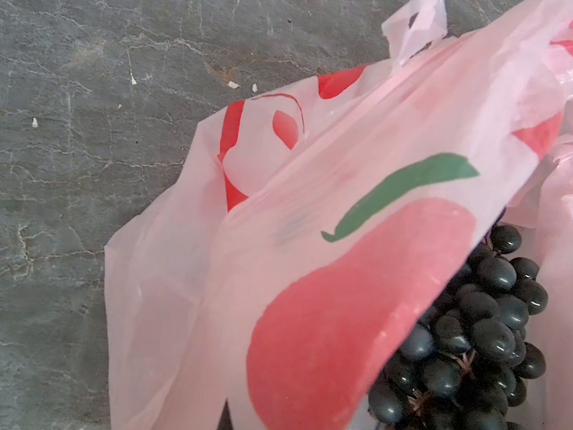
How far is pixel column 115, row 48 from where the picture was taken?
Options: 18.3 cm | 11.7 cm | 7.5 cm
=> 18.3 cm
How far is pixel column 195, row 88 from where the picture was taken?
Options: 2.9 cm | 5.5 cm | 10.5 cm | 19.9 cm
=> 19.9 cm
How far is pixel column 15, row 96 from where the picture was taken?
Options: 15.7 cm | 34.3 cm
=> 15.7 cm
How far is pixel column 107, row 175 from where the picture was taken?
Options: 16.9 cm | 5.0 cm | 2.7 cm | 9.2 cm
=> 16.9 cm
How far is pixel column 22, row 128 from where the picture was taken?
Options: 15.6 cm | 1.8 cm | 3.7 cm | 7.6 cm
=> 15.6 cm
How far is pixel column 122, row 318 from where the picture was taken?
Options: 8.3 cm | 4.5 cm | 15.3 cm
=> 15.3 cm
